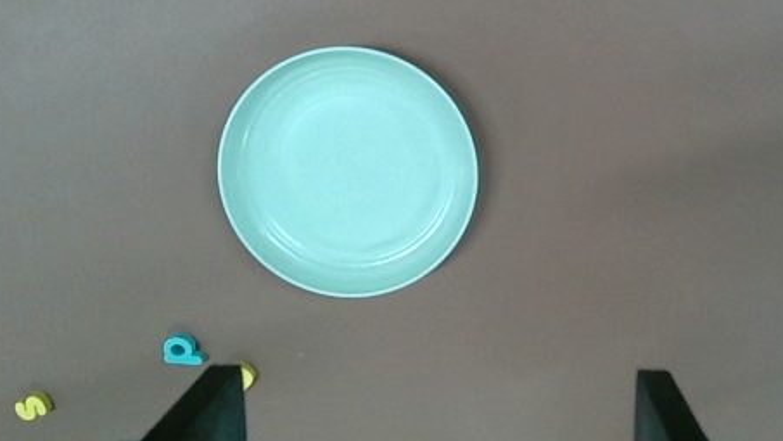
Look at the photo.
<question>How much further along its pointing direction must the tool tip go to reach the level of the blue plate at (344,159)?</question>
<answer>14.7 in</answer>
<question>In which direction and by how much should the end effector translate sideways to align with the blue plate?</question>
<answer>left by 4.0 in</answer>
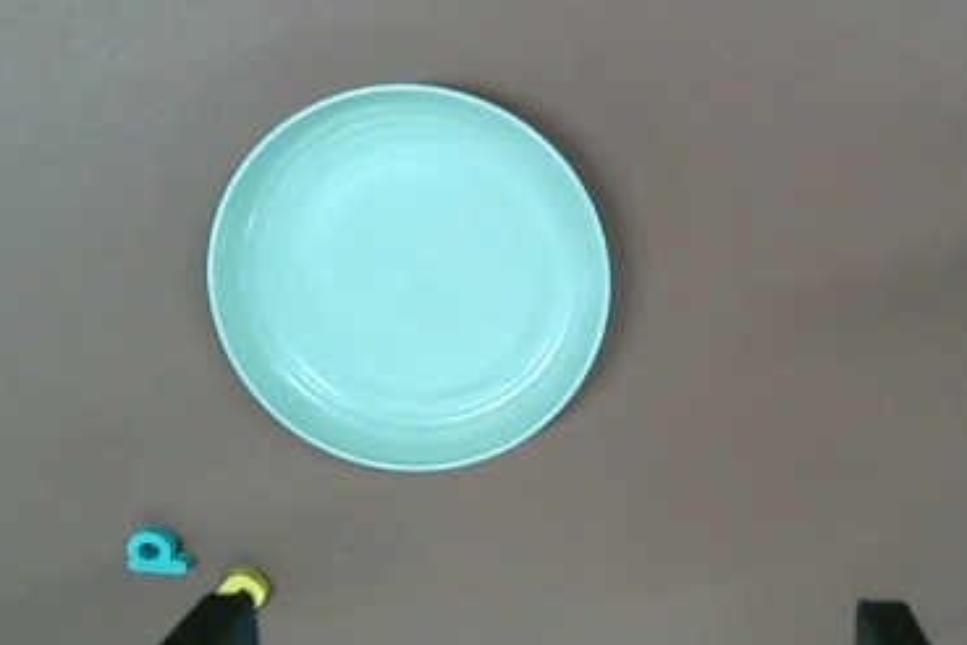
<question>How much further along its pointing direction must the tool tip go to reach the level of the blue plate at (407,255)?</question>
<answer>14.3 in</answer>
<question>In which direction and by how much should the end effector translate sideways to align with the blue plate?</question>
<answer>left by 4.0 in</answer>
